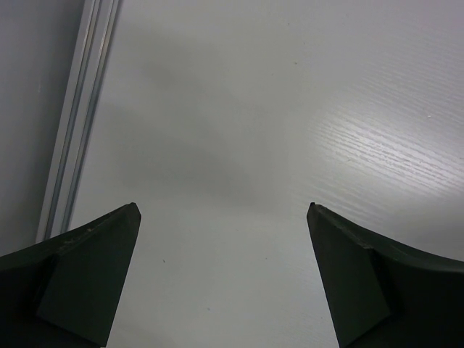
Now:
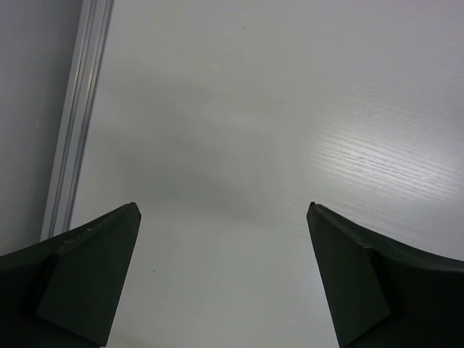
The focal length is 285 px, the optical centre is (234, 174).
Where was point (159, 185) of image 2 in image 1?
[175, 174]
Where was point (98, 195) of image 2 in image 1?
[105, 179]
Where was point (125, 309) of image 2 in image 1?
[128, 301]
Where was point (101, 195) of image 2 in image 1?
[108, 179]
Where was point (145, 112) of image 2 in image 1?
[163, 90]
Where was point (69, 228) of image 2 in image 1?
[72, 211]
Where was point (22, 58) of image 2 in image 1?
[22, 12]
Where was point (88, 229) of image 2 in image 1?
on the gripper
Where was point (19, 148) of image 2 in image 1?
[18, 117]
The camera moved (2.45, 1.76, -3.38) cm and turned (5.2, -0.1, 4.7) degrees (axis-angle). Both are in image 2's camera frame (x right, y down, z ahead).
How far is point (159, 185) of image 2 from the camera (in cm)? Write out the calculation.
In image 1: (175, 174)
Lens distortion: small
Without the rotation = (175, 174) rotated by (-5.2, 0.1, -4.7) degrees = (176, 205)
Shift in y = 205 − 185 = 20 px
Pixels from centre = 205 − 174 = 31 px
Depth = (focal length × move down − pixels from centre × move ahead) / shift = (285 × 1.76 − 31 × (-3.38)) / 20 = (501.6 − (-104.78)) / 20 = 606.38 / 20 = 30.3 cm
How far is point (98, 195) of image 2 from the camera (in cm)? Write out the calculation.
In image 1: (105, 179)
Lens distortion: small
Without the rotation = (105, 179) rotated by (-5.2, 0.1, -4.7) degrees = (107, 216)
Shift in y = 216 − 195 = 21 px
Pixels from centre = 216 − 174 = 42 px
Depth = (focal length × move down − pixels from centre × move ahead) / shift = (285 × 1.76 − 42 × (-3.38)) / 21 = (501.6 − (-141.96)) / 21 = 643.56 / 21 = 30.6 cm
